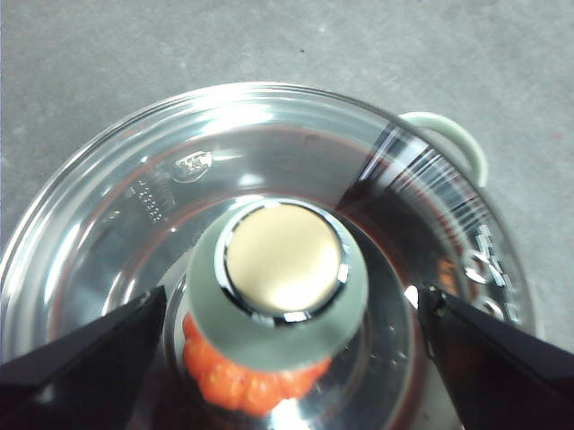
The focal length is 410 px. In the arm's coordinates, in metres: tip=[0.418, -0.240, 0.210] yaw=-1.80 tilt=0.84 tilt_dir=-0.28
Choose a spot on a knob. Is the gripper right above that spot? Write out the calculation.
Knob: pixel (278, 285)
Spot straight below the gripper: (292, 301)
Offset right in the picture ≈ -0.005 m
Offset up in the picture ≈ 0.006 m
Picture right, in the arm's axes = (cos(yaw), sin(yaw)) = (cos(-1.80), sin(-1.80)) = (-0.227, -0.974)
Picture up, in the arm's axes = (-sin(yaw), cos(yaw)) = (0.974, -0.227)
Move = offset right × picture right + offset up × picture up = -0.005 × (-0.227, -0.974) + 0.006 × (0.974, -0.227) = (0.007, 0.004) m
Goal = tip + move = (0.418, -0.240) + (0.007, 0.004) = (0.425, -0.236) m
Length of the move = √(0.007² + 0.004²) = 0.008 m
Lined up (within 0.02 m)? 0.008 < 0.02, so yes
